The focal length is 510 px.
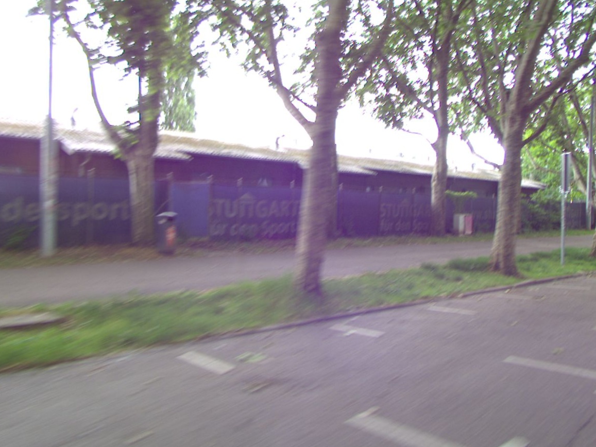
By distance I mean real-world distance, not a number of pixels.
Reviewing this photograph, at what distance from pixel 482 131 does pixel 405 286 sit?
34289 mm

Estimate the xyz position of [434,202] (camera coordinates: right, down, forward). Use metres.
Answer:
(6.33, -0.93, 23.73)

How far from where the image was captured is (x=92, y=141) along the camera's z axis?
18993 millimetres

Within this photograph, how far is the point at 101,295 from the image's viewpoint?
27.5 ft

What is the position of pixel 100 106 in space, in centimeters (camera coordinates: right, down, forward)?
(-558, -317, 1432)

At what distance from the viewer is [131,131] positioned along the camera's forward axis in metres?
13.6

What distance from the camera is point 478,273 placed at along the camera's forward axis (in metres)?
13.3

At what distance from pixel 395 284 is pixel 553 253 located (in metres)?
9.54

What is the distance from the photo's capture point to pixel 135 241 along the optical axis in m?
14.2

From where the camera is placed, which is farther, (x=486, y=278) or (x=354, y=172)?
(x=354, y=172)

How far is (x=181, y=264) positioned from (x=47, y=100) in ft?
16.7

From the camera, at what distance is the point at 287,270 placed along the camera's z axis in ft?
34.1

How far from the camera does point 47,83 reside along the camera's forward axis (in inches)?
488

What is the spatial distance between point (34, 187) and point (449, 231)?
19258 mm

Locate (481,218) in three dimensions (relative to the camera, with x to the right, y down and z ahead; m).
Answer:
(10.19, -0.30, 28.44)

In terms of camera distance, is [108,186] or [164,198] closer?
[108,186]

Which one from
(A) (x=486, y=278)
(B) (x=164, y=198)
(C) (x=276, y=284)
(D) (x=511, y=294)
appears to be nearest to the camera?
(C) (x=276, y=284)

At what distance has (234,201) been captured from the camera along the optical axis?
58.2ft

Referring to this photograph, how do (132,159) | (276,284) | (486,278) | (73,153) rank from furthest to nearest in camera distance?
(73,153)
(132,159)
(486,278)
(276,284)

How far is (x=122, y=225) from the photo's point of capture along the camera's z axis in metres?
15.1

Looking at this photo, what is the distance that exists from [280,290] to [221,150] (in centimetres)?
1522

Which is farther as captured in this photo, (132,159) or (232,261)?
(132,159)

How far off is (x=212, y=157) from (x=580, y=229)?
2373 cm
